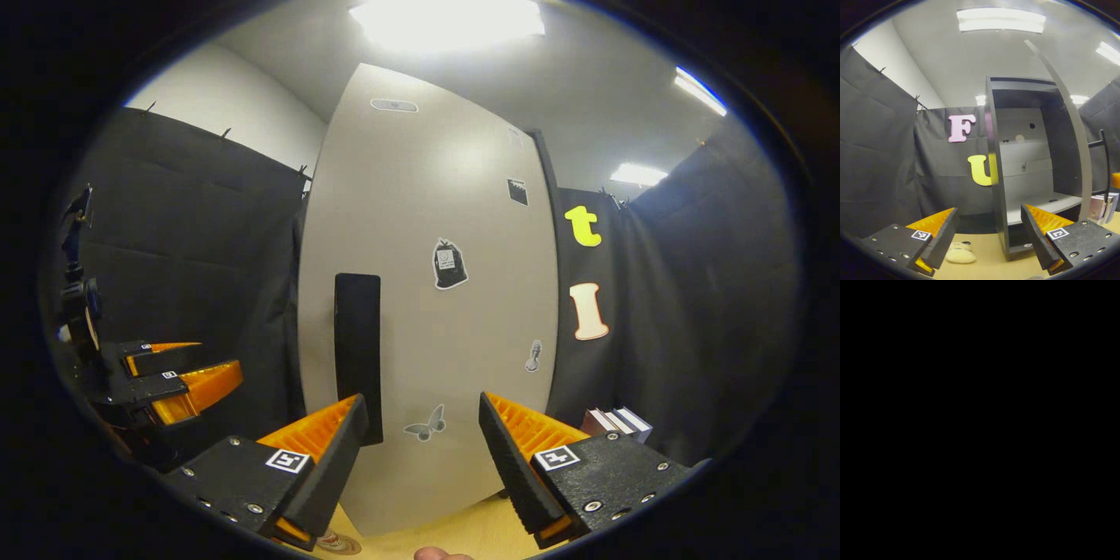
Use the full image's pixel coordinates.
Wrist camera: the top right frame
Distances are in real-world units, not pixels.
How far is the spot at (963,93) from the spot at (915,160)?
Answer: It's about 2133 mm.
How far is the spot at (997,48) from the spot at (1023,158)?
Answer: It's about 1875 mm.
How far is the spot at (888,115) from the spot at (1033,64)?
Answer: It's about 2306 mm.
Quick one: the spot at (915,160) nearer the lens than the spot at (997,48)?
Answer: Yes
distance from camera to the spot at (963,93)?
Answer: Roughly 2590 mm.
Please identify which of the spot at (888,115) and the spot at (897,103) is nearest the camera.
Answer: The spot at (888,115), by the look of it.
